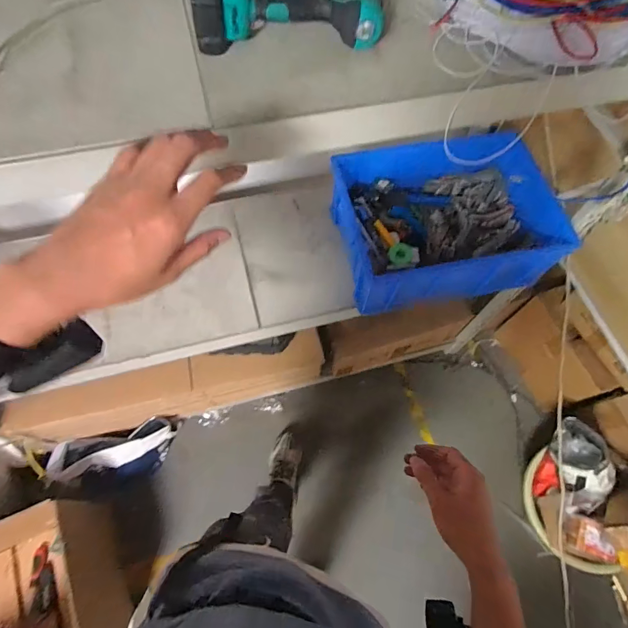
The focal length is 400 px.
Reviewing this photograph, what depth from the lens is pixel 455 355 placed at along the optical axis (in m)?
1.61

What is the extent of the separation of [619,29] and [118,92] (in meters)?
0.59

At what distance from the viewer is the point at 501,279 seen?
3.036ft

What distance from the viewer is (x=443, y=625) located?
15.84 inches

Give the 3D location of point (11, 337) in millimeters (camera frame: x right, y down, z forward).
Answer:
(-191, 15, 250)

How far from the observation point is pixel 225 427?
1465 millimetres

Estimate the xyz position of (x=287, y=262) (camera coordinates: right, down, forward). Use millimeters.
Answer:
(-68, -132, 1016)

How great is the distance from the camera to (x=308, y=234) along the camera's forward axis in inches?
41.26

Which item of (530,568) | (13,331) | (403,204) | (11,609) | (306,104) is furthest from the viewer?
(530,568)

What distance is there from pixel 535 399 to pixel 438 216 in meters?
0.96

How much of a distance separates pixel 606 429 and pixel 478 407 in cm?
41.0

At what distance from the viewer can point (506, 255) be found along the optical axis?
0.88 m

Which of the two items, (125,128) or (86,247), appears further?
(125,128)

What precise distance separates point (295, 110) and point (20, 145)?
0.996 feet

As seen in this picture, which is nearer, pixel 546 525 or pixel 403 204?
pixel 403 204

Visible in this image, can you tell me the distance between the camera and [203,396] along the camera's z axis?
1.25 metres

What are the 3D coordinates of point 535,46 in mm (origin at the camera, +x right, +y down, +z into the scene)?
(268, -323, 478)

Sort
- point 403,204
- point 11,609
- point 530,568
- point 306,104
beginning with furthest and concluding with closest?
point 530,568 > point 11,609 > point 403,204 > point 306,104

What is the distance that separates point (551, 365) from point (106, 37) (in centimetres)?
154.6

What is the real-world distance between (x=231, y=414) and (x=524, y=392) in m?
1.15

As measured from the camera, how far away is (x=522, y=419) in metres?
1.52

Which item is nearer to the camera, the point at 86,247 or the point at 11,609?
the point at 86,247

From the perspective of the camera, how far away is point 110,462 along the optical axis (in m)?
1.22
